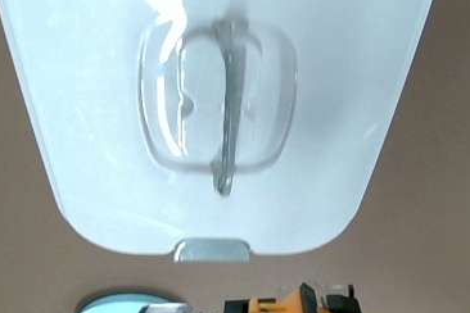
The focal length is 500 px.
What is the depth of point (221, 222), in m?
0.39
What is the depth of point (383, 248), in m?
0.71
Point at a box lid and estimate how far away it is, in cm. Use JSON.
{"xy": [102, 9], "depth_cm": 26.5}
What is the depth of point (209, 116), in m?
0.32
